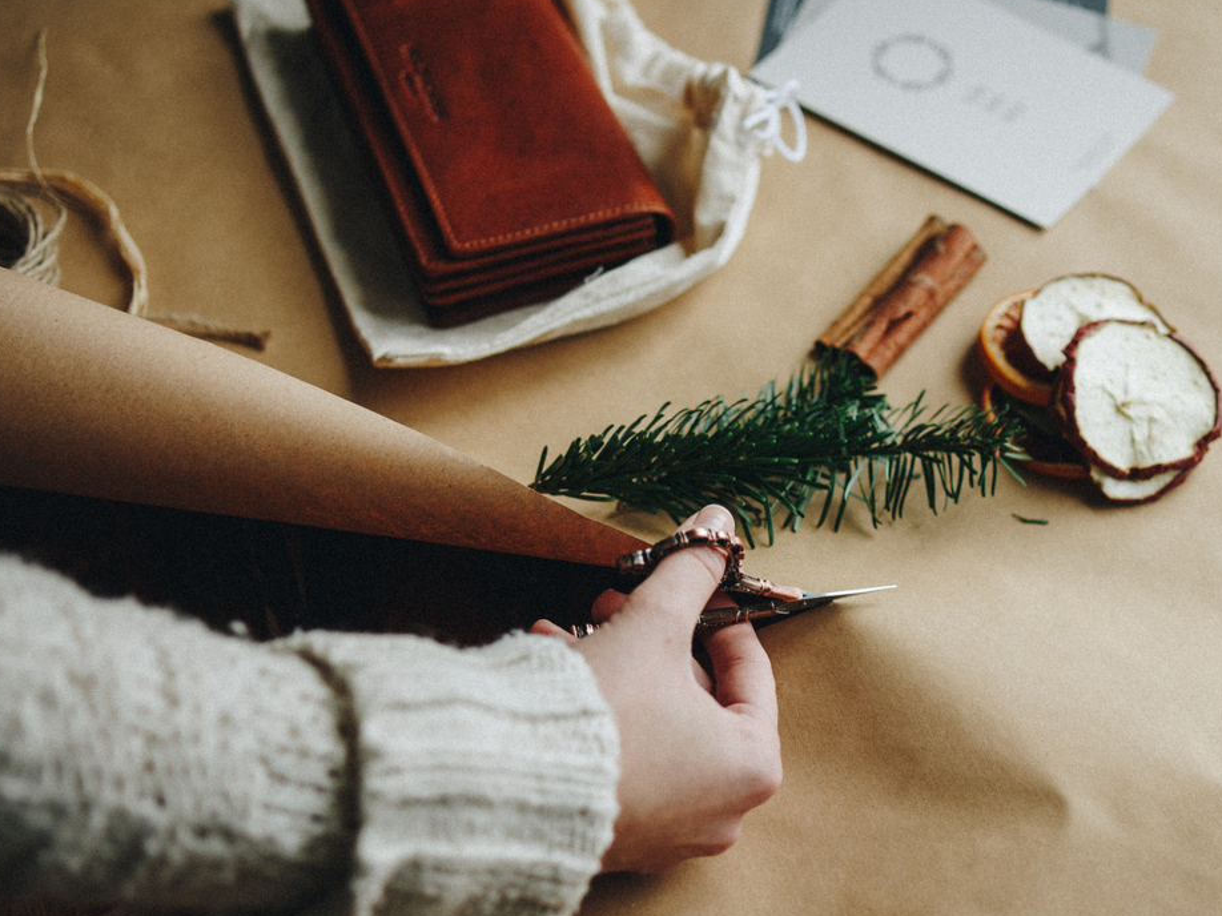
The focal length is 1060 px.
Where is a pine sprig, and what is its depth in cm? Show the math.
Position in the image: (790, 452)
Edge pixels: (535, 471), (1015, 433)
Size in the image = sqrt((1015 - 535)^2 + (471 - 433)^2) = 482 px
True size: about 16.0 cm
Distance = focal length * true size / size in the image = 1060 * 16.0 / 482 = 35.2 cm
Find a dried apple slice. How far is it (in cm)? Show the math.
Position in the image: (1136, 400)
Edge pixels: (1066, 352), (1205, 448)
Size in the image = sqrt((1205 - 1066)^2 + (448 - 352)^2) = 169 px
True size: about 6.0 cm
Distance = focal length * true size / size in the image = 1060 * 6.0 / 169 = 37.6 cm
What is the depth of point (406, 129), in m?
0.400
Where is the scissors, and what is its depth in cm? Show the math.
Position in the image: (732, 581)
Edge pixels: (616, 565), (892, 587)
Size in the image = sqrt((892 - 616)^2 + (587 - 565)^2) = 277 px
True size: about 8.5 cm
Distance = focal length * true size / size in the image = 1060 * 8.5 / 277 = 32.5 cm
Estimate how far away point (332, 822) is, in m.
0.238
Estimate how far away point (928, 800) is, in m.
0.323
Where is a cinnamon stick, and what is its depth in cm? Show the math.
Position in the image: (907, 296)
Edge pixels: (848, 352), (968, 230)
Size in the image = sqrt((968 - 848)^2 + (352 - 230)^2) = 171 px
True size: about 6.7 cm
Distance = focal length * true size / size in the image = 1060 * 6.7 / 171 = 41.5 cm
